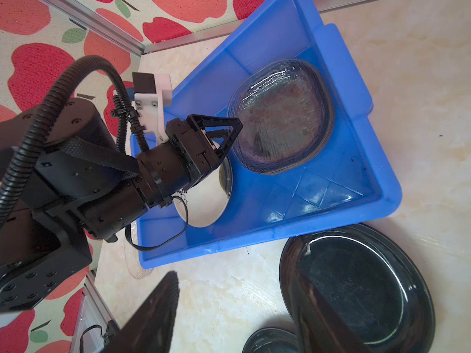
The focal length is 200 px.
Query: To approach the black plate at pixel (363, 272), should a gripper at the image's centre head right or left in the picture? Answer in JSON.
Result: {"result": "right"}
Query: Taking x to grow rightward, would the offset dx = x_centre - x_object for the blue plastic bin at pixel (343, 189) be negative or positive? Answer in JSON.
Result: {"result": "negative"}
